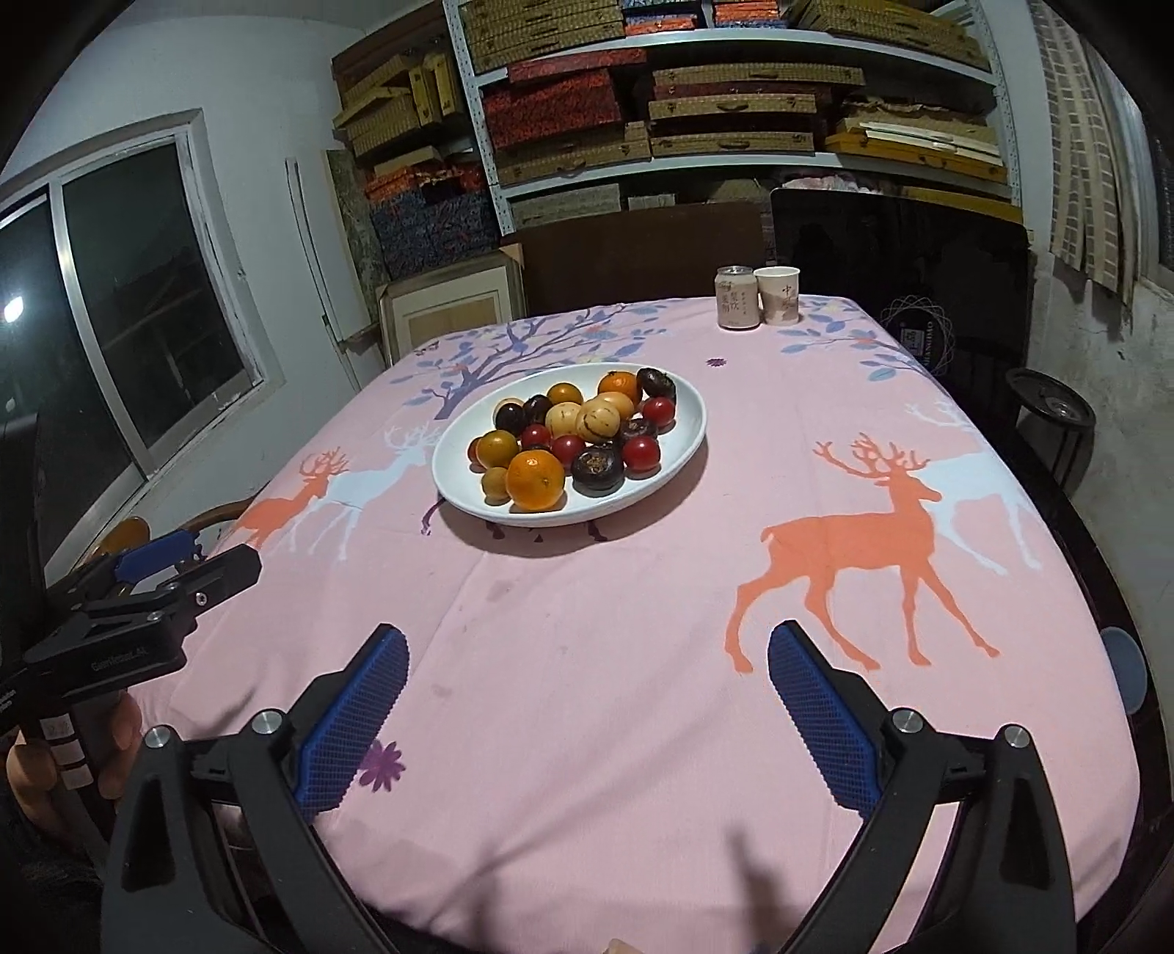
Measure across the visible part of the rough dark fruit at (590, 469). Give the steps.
True span ≈ 4.3 cm
Endpoints: (571, 469), (624, 469)
Span in the image = 624 - 571 = 53 px
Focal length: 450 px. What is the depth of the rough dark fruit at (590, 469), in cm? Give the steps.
Depth = focal length · true span / span in the image = 450 · 4.3 / 53 = 36.5 cm
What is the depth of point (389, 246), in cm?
156.7
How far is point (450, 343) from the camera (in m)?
0.831
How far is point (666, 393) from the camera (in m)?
0.431
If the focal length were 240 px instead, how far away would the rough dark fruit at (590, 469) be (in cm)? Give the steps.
Depth = focal length · true span / span in the image = 240 · 4.3 / 53 = 19.5 cm
